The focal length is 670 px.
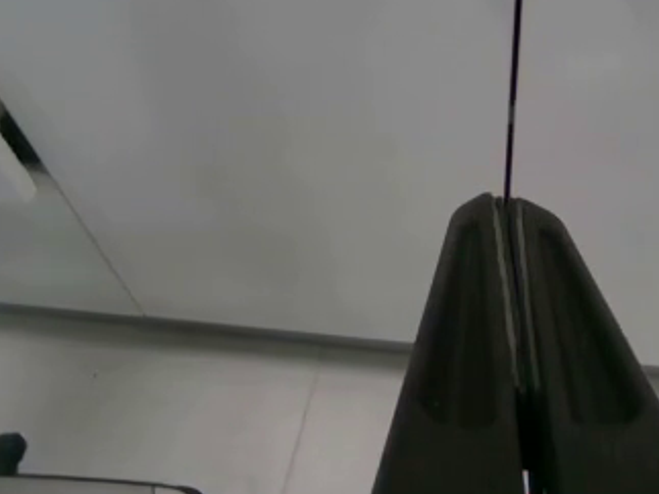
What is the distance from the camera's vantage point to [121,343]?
2.779ft

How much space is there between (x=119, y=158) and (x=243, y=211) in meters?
0.106

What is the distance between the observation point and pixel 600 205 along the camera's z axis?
0.517m

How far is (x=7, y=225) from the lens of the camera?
68.9 cm

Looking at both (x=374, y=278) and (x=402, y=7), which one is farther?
(x=374, y=278)

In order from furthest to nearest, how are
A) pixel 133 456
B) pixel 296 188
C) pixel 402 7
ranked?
pixel 133 456 > pixel 296 188 > pixel 402 7

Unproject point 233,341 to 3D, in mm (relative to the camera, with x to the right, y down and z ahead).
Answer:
(-109, 113, 829)

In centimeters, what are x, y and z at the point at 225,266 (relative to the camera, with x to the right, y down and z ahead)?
(-9.7, 1.8, 67.8)

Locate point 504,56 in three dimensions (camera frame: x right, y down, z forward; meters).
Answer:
(0.117, -0.128, 0.424)

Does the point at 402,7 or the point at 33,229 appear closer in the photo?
the point at 402,7

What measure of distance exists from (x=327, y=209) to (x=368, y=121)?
0.109m

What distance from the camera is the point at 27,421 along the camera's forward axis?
2.643 ft

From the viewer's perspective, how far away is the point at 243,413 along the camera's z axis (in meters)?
0.774

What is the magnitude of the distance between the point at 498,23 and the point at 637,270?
294mm

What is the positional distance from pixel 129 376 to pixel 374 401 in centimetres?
28.6

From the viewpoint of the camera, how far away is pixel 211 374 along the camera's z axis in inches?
31.78

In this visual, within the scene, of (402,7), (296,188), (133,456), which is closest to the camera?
(402,7)

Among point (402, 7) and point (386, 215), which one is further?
point (386, 215)

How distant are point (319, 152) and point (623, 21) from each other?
0.242 meters

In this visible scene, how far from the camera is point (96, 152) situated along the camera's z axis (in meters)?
0.573

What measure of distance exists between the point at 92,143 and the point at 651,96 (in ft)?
1.417

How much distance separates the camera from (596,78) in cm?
42.5

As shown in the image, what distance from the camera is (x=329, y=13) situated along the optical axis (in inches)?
16.51
